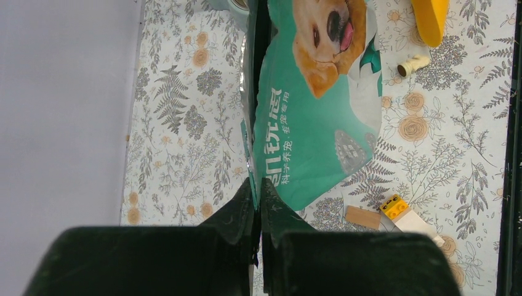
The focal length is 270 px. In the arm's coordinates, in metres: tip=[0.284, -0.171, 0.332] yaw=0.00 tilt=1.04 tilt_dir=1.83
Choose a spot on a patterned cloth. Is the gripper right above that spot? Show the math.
Patterned cloth: at (436, 164)
Where the gripper would land: (337, 182)
Offset right in the image: about 0.143 m
Offset up in the image: about 0.024 m
Image right, in the arm's axes = (cos(yaw), sin(yaw)) = (cos(0.00), sin(0.00)) = (1.000, 0.000)
Image up, in the arm's axes = (-sin(yaw), cos(yaw)) = (0.000, 1.000)
Move = offset right * image right + offset up * image up = 0.143 * (1.000, 0.000) + 0.024 * (0.000, 1.000) = (0.143, 0.024) m
Target = tip + move = (0.284, -0.171) + (0.143, 0.024) = (0.427, -0.147) m
Distance to move = sqrt(0.143^2 + 0.024^2) = 0.145 m
Lined up (within 0.02 m)? 0.145 >= 0.02, so no
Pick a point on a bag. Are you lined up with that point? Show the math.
Bag: at (317, 111)
Where the gripper would land: (337, 182)
Offset right in the image: about 0.022 m (as if seen from straight overhead; perspective puts the point's pixel left of the landing spot)
Offset up in the image: about 0.055 m
Image right, in the arm's axes = (cos(yaw), sin(yaw)) = (cos(0.00), sin(0.00)) = (1.000, 0.000)
Image up, in the arm's axes = (-sin(yaw), cos(yaw)) = (0.000, 1.000)
Move = offset right * image right + offset up * image up = 0.022 * (1.000, 0.000) + 0.055 * (0.000, 1.000) = (0.022, 0.055) m
Target = tip + move = (0.284, -0.171) + (0.022, 0.055) = (0.306, -0.116) m
Distance to move = sqrt(0.022^2 + 0.055^2) = 0.059 m
Lined up (within 0.02 m)? 0.059 >= 0.02, so no
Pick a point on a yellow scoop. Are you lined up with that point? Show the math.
Yellow scoop: at (430, 28)
Where the gripper would land: (337, 182)
Offset right in the image: about 0.140 m
Offset up in the image: about 0.211 m
Image right, in the arm's axes = (cos(yaw), sin(yaw)) = (cos(0.00), sin(0.00)) = (1.000, 0.000)
Image up, in the arm's axes = (-sin(yaw), cos(yaw)) = (0.000, 1.000)
Move = offset right * image right + offset up * image up = 0.140 * (1.000, 0.000) + 0.211 * (0.000, 1.000) = (0.140, 0.211) m
Target = tip + move = (0.284, -0.171) + (0.140, 0.211) = (0.424, 0.040) m
Distance to move = sqrt(0.140^2 + 0.211^2) = 0.253 m
Lined up (within 0.02 m)? 0.253 >= 0.02, so no
